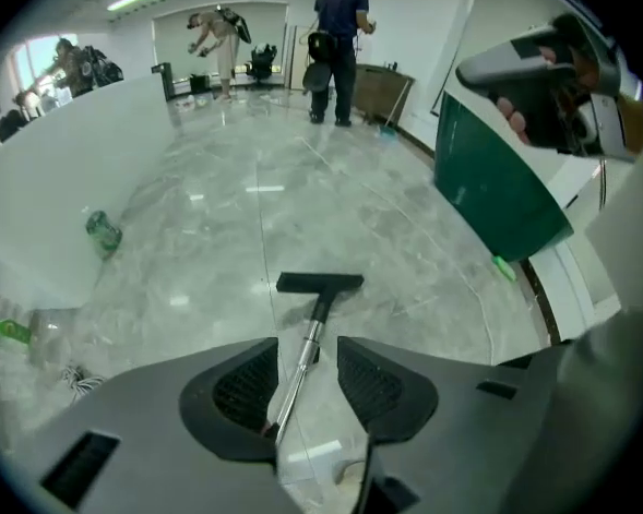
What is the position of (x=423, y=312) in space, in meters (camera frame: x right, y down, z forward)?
(0.352, 0.190, 0.510)

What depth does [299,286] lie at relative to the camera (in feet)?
1.19

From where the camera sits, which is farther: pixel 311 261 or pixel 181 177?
pixel 181 177

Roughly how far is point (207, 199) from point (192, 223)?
141 mm

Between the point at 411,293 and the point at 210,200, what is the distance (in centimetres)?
86.5

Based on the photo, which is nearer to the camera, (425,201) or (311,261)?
(311,261)

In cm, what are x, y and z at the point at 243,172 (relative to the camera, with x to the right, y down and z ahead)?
(-38.4, -42.5, 72.7)

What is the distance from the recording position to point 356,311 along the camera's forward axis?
0.47 m

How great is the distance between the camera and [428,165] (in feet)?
4.54

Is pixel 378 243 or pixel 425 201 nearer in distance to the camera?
pixel 378 243

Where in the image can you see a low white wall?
[61,189]

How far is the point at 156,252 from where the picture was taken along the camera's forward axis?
423 mm

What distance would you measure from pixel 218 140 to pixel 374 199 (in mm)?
1139

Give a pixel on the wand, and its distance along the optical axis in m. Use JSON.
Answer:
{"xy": [302, 354], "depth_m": 0.336}

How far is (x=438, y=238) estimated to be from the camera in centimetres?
74.3

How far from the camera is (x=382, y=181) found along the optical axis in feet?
3.02

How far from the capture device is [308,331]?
0.36 meters

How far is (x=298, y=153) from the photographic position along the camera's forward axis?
927 millimetres

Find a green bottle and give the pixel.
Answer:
(104, 231)

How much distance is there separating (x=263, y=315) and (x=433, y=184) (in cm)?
144.4

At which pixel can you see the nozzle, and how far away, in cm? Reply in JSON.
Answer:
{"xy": [321, 282], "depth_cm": 38.6}
